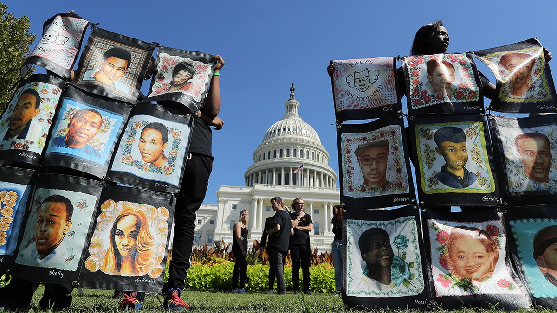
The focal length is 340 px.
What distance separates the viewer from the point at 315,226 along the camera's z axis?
66.0 m

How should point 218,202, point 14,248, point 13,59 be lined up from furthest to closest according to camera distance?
1. point 218,202
2. point 13,59
3. point 14,248

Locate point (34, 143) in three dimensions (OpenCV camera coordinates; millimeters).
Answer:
(-2052, -105, 2842)

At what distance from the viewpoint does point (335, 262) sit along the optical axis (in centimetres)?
683

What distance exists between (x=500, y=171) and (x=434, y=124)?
747mm

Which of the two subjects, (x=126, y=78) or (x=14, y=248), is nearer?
(x=14, y=248)

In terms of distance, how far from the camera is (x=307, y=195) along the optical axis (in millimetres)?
64938

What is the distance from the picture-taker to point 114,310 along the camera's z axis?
2.57 meters

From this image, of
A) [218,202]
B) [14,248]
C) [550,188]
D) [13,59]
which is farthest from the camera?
[218,202]

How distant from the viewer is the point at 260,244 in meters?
8.32

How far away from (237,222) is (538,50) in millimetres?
6607

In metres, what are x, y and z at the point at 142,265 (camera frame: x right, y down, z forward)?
(-1.13, 0.90, 2.80)

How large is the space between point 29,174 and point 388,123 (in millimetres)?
3309

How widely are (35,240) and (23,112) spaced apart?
1.12 meters

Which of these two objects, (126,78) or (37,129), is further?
(126,78)

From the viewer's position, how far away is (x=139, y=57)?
3.57 m

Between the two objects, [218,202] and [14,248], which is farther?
[218,202]

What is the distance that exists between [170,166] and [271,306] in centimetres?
166

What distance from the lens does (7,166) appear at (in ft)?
8.94

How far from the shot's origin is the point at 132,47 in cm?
359

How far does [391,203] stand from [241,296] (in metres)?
3.52

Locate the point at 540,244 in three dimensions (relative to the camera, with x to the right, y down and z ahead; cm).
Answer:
(230, 77, 297)

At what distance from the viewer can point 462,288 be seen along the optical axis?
9.21ft
